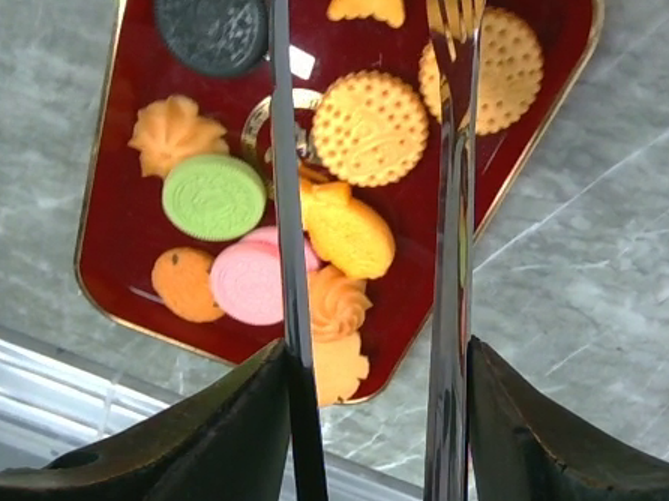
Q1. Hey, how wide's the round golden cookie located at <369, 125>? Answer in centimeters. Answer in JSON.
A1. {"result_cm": 4.7}

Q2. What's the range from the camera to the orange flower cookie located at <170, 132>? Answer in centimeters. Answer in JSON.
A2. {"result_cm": 25.3}

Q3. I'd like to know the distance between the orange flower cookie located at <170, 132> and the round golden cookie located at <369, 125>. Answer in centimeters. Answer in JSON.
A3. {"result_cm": 8.7}

